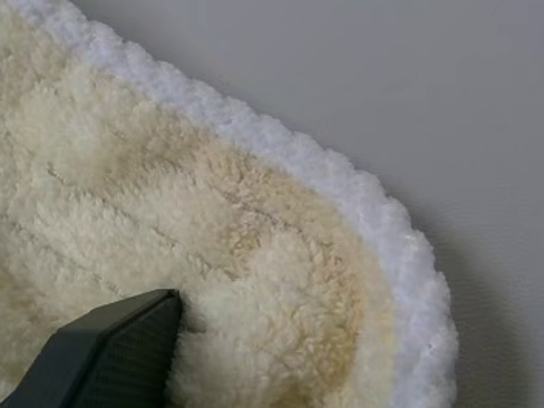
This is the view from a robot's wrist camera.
Along the camera's viewing axis, the spot at pixel (346,33) is 13 cm out.
The depth of the spot at pixel (360,237) is 9 cm.
The spot at pixel (178,88) and the spot at pixel (74,322) sit about 4 cm from each other.
Of the spot at pixel (70,183) and the spot at pixel (74,322), the one with the larger depth is the spot at pixel (70,183).
Given the spot at pixel (178,88) and the spot at pixel (232,27), the farther one from the lens is the spot at pixel (232,27).
Seen from the camera, the spot at pixel (538,396) lies at a depth of 9 cm.
